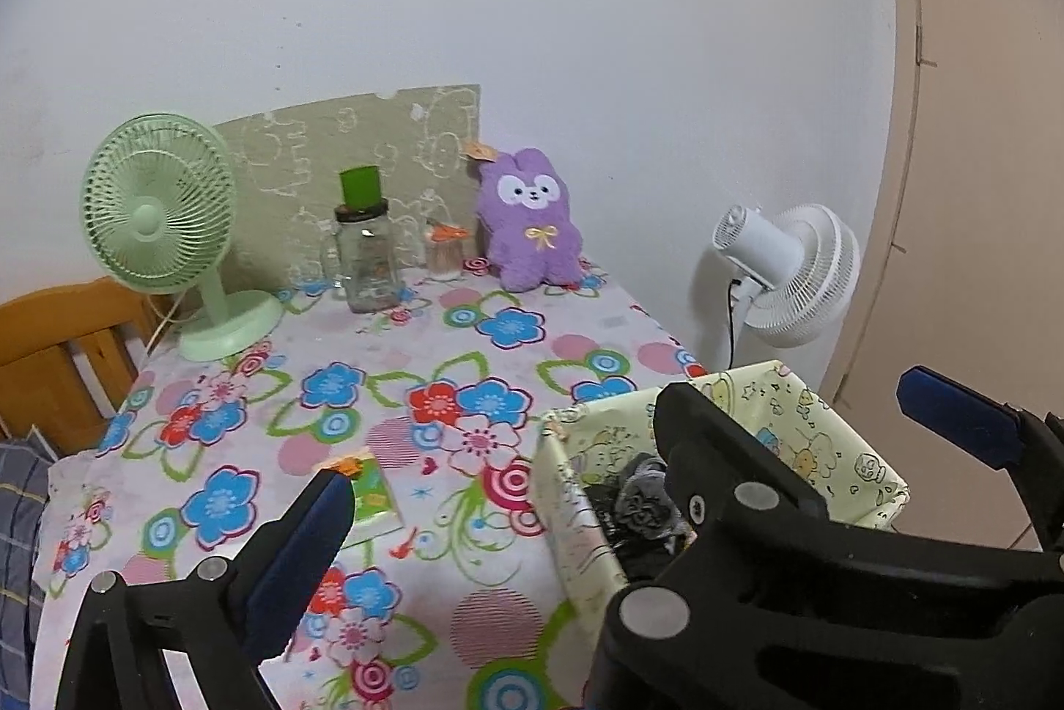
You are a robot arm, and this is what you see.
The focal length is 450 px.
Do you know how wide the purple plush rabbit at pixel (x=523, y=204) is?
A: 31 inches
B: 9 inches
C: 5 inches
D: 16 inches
C
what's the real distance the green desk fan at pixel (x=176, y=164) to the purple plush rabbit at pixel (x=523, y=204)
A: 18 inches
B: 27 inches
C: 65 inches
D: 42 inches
A
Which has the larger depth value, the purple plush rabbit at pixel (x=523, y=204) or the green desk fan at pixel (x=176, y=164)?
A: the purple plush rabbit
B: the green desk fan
A
